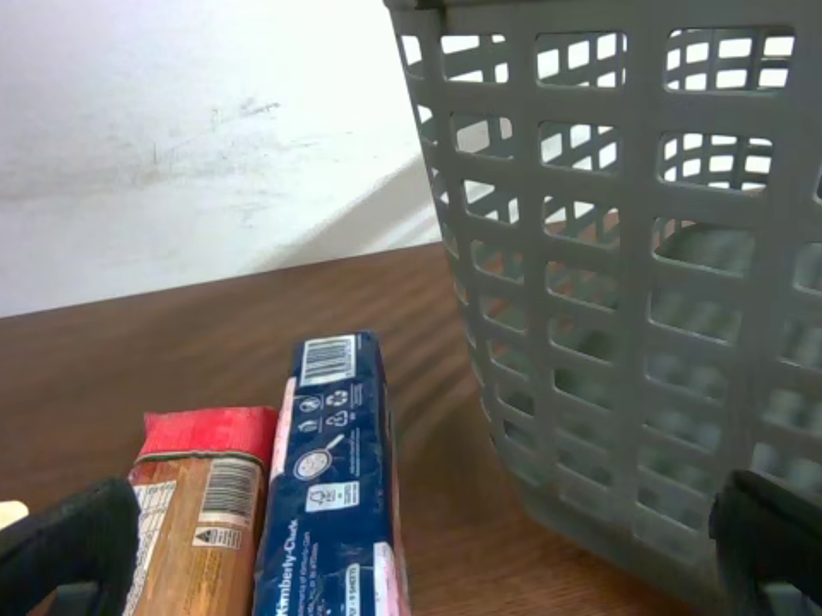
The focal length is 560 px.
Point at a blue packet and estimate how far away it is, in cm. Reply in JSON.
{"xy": [329, 562], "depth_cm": 20.4}
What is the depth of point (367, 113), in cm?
54.6
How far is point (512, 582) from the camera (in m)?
0.269
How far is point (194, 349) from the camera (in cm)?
48.2
